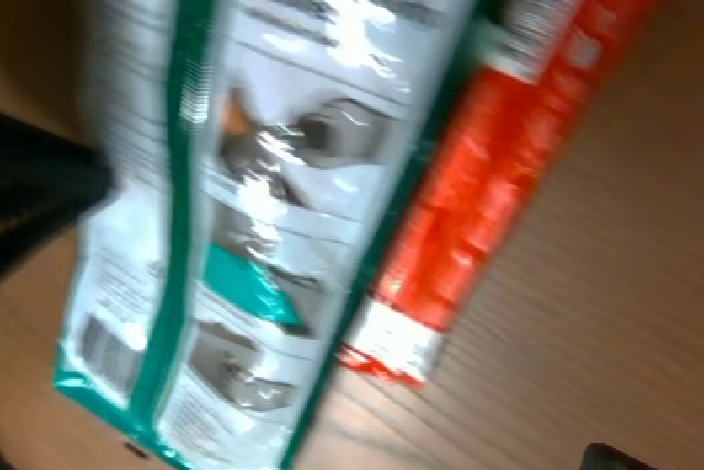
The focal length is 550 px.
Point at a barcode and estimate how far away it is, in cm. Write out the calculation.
Pixel: (112, 359)
Opposite edges: (81, 337), (134, 377)
Apparent span = √((134 - 81)² + (377 - 337)²) = 66 px
Physical span ≈ 3.4 cm
Distance = focal length · physical span / apparent span = 550 · 3.4 / 66 = 28.3 cm
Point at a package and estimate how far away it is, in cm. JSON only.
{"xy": [265, 101], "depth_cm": 18.9}
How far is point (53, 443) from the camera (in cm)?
33.6
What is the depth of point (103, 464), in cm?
32.2
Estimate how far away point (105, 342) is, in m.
0.269
